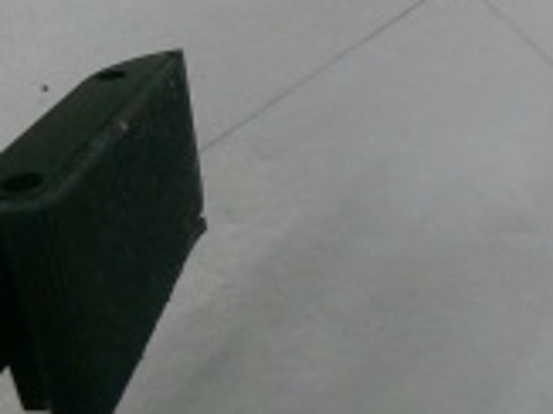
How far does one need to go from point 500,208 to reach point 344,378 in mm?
40

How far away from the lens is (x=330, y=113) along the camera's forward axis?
0.139 metres

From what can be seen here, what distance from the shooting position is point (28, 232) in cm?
7.6

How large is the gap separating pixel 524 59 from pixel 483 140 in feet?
0.065

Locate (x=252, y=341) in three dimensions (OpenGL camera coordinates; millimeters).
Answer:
(-3, -22, -126)

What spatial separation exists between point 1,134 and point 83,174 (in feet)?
0.249

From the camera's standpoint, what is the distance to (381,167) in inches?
5.24

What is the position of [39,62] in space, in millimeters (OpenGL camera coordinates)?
(-46, 29, -154)

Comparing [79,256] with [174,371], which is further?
[174,371]

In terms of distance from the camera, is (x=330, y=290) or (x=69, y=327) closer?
(x=69, y=327)

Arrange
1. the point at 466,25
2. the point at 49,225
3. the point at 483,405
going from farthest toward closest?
1. the point at 466,25
2. the point at 483,405
3. the point at 49,225

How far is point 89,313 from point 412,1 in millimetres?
94

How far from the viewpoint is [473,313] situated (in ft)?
0.395

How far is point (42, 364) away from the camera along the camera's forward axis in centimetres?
8.2

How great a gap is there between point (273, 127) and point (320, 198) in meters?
0.017

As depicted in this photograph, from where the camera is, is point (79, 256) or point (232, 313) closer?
point (79, 256)

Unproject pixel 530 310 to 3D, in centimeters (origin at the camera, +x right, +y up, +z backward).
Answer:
(4.2, -1.7, -11.9)

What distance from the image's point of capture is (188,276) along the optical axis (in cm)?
13.2

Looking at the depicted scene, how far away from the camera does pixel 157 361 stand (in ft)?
0.418

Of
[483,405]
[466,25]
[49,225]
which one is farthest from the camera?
[466,25]

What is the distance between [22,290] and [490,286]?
0.244ft

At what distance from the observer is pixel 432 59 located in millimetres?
139

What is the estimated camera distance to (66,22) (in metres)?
0.157
